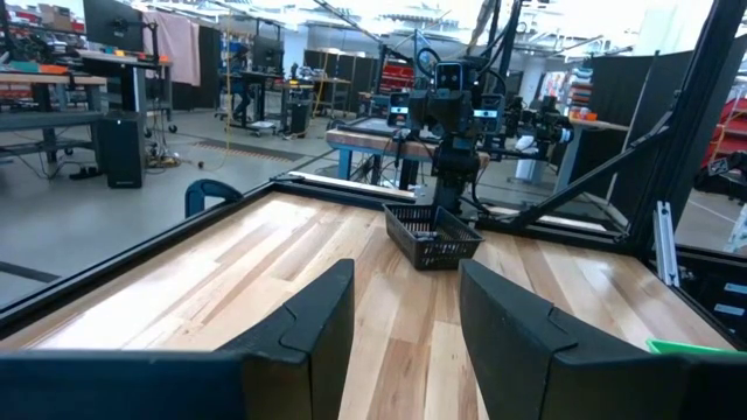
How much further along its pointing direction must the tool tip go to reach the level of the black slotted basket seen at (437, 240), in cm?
Around 39.4 cm.
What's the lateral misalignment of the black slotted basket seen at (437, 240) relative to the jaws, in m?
Right: 0.075 m.
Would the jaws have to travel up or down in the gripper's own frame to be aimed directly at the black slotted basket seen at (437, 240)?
Down.
